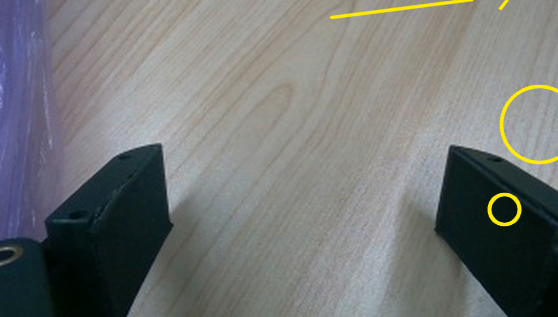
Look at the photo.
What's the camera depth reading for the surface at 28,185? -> about 10.4 cm
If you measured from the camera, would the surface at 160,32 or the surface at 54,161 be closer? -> the surface at 54,161
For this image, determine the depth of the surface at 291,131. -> about 11.5 cm
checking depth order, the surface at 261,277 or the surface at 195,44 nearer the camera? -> the surface at 261,277
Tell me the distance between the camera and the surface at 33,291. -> about 5.3 cm
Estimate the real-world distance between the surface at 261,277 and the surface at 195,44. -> about 8.3 cm
